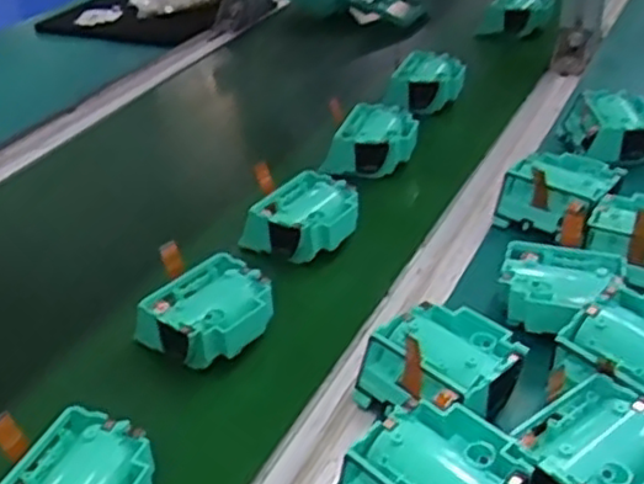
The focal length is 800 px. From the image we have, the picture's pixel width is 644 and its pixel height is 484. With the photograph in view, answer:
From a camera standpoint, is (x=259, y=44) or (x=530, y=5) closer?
(x=530, y=5)

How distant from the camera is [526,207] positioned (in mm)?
616

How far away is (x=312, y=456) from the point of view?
1.493ft

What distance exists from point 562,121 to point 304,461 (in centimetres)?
44.9

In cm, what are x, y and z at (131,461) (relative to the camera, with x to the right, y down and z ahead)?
(-9.8, 11.3, 41.1)

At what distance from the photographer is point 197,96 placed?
1.13m

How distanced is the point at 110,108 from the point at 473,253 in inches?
18.49

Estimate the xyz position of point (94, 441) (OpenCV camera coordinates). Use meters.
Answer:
(-0.120, 0.105, 0.420)

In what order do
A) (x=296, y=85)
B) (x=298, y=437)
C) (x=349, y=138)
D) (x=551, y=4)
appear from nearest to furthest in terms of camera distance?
(x=298, y=437) → (x=349, y=138) → (x=551, y=4) → (x=296, y=85)

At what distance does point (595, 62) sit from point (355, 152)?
0.33 m

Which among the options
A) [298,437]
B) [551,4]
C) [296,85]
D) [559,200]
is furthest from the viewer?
[296,85]

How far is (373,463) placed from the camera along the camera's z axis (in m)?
0.39

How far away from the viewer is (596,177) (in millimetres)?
604

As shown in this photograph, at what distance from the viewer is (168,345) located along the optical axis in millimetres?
509

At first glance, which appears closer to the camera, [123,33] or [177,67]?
[177,67]

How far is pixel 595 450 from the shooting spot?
0.40m

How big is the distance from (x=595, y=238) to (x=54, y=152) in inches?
19.51

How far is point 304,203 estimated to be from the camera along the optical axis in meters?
0.61

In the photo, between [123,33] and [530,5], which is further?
[123,33]

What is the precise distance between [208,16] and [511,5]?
0.41 metres

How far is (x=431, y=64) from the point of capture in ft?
2.79

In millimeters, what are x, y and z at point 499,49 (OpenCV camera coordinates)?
(226, -246, 1020)

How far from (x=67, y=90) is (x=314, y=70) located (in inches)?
12.74
